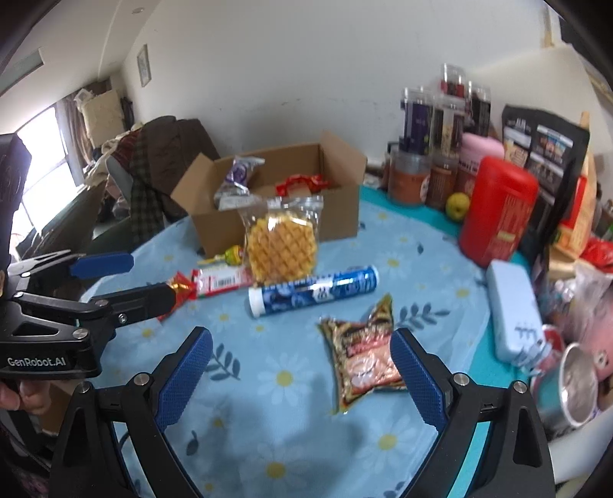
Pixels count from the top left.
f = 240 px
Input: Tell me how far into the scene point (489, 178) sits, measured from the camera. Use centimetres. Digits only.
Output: 22.1
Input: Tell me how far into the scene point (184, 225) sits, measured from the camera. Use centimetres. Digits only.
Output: 40.2
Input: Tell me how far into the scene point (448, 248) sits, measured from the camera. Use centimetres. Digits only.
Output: 31.1
